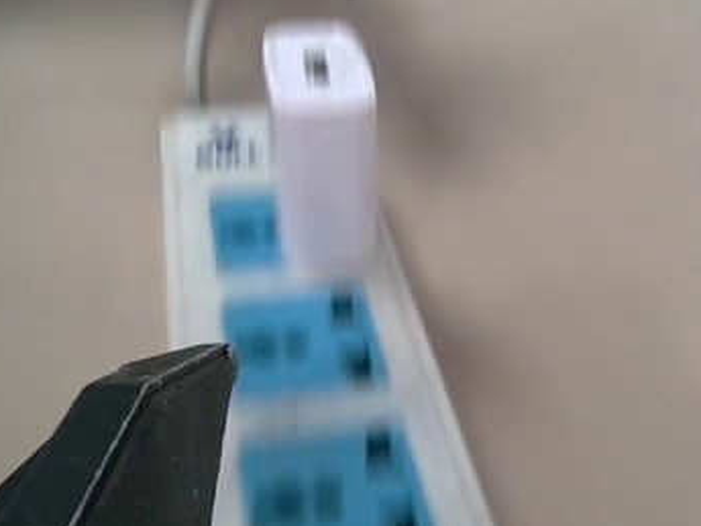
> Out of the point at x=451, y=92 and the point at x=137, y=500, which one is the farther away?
the point at x=451, y=92
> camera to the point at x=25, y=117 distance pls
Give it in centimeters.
32.9 centimetres
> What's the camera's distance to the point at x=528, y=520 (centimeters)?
19.0 centimetres
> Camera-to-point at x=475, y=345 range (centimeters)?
23.7 centimetres
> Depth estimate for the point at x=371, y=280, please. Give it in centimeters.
21.9 centimetres
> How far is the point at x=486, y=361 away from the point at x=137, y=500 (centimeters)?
17.1 centimetres
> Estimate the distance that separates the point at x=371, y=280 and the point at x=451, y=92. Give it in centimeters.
16.4 centimetres
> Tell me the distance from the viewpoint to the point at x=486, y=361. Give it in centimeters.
23.1 centimetres
